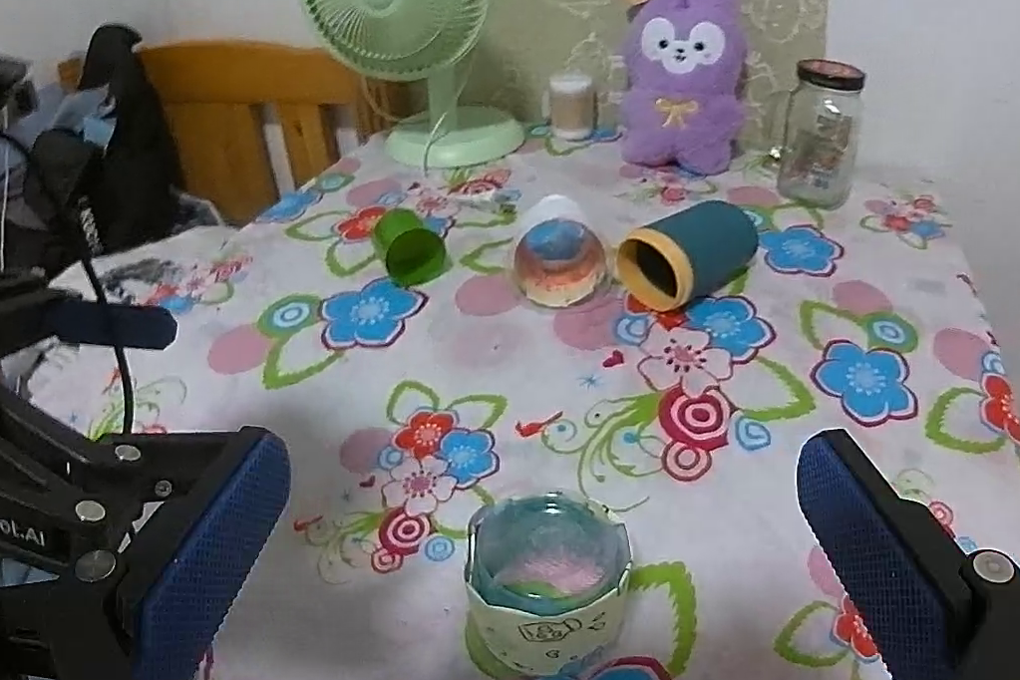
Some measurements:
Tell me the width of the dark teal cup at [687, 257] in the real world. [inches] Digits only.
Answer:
2.7
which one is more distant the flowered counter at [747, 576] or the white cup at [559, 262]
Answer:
white cup
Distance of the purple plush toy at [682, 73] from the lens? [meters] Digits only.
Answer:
0.626
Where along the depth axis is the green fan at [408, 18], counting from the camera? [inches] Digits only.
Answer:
22.7
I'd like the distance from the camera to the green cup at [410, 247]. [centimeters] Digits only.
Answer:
49.4
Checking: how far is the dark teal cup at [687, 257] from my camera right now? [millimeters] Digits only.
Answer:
430
